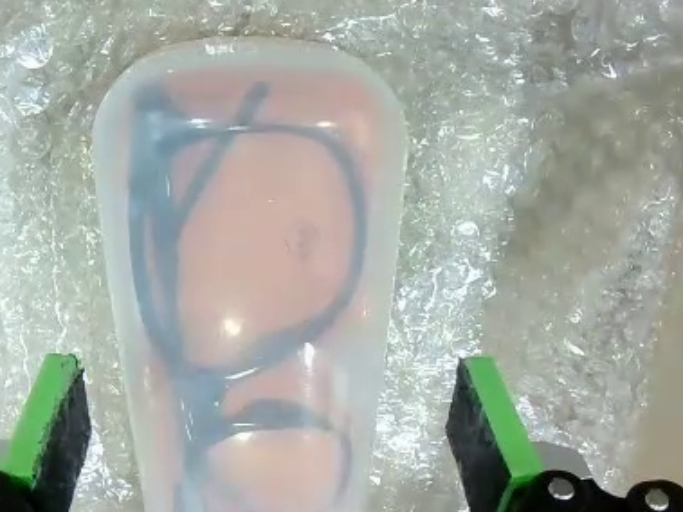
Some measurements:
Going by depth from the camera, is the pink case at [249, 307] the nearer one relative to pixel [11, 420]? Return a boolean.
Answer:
True
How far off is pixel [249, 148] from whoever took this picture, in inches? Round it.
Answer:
5 inches
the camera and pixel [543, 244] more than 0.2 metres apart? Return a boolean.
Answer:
False
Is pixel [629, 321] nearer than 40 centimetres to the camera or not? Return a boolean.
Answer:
True
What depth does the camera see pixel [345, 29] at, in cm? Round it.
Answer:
13 centimetres
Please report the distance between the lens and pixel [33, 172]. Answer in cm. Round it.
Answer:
14 centimetres
